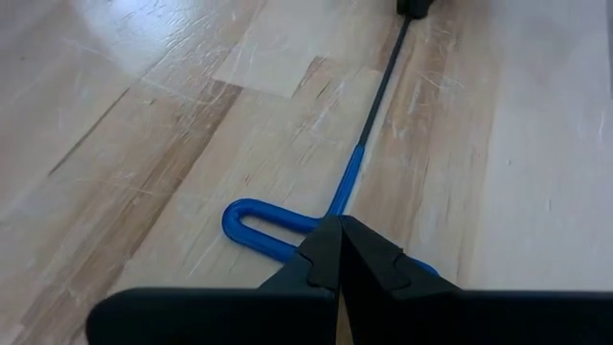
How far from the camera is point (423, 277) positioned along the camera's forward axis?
2.47 inches

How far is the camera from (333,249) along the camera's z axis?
77 millimetres

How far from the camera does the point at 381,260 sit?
70 millimetres

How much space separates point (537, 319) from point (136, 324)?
0.046 m

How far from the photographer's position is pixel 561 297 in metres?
0.035

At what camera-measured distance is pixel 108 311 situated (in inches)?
1.38

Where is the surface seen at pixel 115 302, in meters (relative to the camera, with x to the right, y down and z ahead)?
(-0.022, 0.015, 0.035)

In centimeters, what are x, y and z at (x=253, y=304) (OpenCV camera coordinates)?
(-0.6, 1.4, 3.5)

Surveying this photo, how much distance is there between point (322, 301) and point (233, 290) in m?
0.010

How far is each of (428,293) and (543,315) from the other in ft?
0.076

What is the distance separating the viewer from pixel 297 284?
6.1 centimetres

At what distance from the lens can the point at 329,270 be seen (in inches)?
2.61

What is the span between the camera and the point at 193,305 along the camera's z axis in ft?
0.114

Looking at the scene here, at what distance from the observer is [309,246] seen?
7.8 cm

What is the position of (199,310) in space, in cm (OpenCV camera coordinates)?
(-1.2, 1.5, 3.5)

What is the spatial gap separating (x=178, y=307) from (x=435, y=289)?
0.046m
